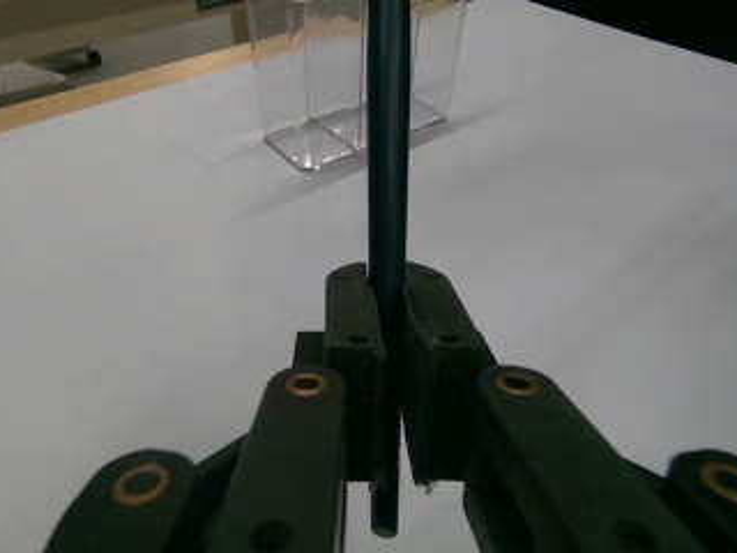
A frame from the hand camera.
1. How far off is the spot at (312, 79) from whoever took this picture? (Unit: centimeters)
Depth: 27.4 cm.
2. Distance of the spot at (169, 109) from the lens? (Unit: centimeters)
The depth is 37.1 cm.
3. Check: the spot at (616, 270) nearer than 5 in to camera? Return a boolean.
False
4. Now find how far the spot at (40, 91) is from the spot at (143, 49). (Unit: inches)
21.0 in or so.
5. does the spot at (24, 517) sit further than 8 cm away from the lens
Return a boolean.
True
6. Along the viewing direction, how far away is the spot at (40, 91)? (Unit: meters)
Its depth is about 1.474 m.
